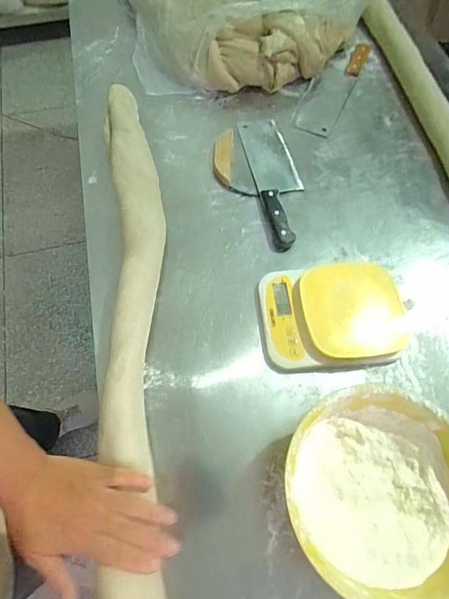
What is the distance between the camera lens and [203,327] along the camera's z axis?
21.96 inches

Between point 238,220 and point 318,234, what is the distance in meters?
0.134

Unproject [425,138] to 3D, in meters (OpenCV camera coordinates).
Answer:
(0.375, -0.302, 0.721)

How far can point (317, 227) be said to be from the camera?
642 millimetres

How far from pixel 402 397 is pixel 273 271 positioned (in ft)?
0.836

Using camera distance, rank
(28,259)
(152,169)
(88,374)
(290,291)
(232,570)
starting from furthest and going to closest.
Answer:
(28,259) → (88,374) → (152,169) → (290,291) → (232,570)

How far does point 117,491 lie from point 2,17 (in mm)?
2208

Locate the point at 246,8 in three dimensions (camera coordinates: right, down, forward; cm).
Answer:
(4.1, -54.0, 70.7)

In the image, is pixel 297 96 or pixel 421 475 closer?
pixel 421 475

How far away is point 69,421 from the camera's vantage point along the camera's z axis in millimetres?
1143

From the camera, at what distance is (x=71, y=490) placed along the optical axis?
1.393 feet

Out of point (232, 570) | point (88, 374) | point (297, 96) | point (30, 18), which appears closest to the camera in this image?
point (232, 570)

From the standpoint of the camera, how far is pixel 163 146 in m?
0.709

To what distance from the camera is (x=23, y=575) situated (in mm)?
883

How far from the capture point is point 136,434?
0.460 meters

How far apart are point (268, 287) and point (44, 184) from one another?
1393 mm

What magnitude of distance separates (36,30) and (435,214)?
2017 mm

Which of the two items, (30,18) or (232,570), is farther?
(30,18)

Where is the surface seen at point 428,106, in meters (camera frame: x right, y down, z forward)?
(0.387, -0.366, 0.727)

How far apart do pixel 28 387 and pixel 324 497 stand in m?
1.106

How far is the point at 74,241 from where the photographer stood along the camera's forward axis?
4.945 ft

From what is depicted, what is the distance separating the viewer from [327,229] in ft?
2.108

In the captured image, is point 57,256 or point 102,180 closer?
point 102,180
